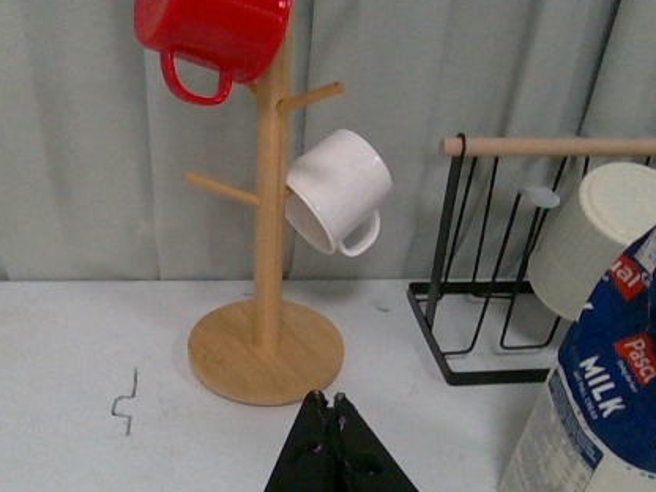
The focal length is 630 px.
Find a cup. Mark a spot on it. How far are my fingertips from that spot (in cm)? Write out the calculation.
Where the fingertips would meet: pixel (312, 398), depth ≈ 10.2 cm
Cup: pixel (213, 3), depth ≈ 33.0 cm
Forward = object depth - fingertip depth = 33.0 - 10.2 = 22.8 cm
Right of the fingertips ≈ -3.2 cm
Down from the fingertips ≈ -15.9 cm
Distance = √(forward² + right² + down²) = √(22.8² + (-3.2)² + (-15.9)²) = 28.0 cm
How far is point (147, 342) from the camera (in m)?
0.530
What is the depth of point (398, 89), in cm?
48.7
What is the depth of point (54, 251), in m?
0.574
